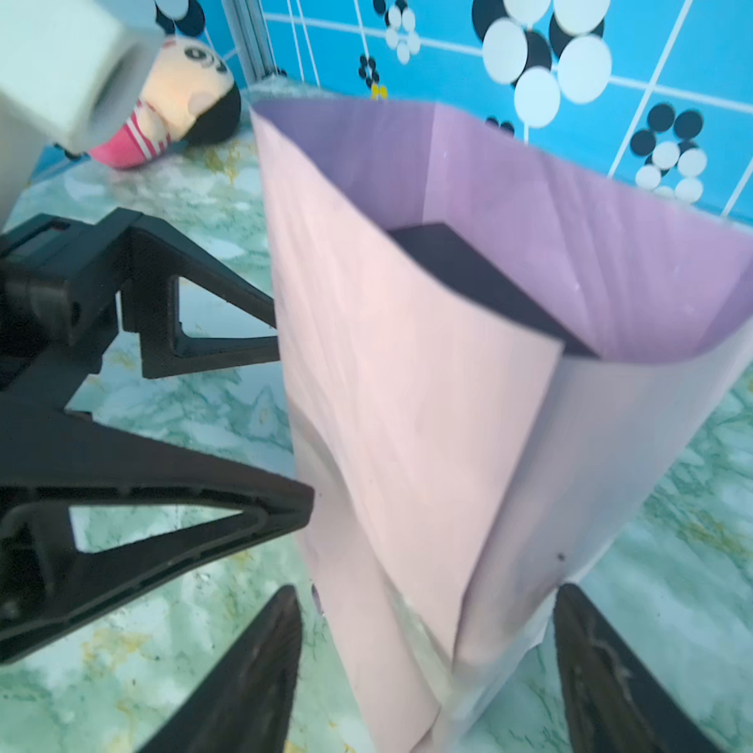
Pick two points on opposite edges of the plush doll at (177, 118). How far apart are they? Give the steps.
Real span ≈ 13.8 cm
Endpoints: (149, 160), (219, 57)
Span in the image = √((219 - 149)² + (160 - 57)²) = 125 px
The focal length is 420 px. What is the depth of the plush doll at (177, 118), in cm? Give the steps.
Depth = focal length · real span / span in the image = 420 · 13.8 / 125 = 46.4 cm
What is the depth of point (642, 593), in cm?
21.6
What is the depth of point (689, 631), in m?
0.205
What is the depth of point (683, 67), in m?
0.376
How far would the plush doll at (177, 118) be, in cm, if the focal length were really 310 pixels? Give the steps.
Depth = focal length · real span / span in the image = 310 · 13.8 / 125 = 34.2 cm
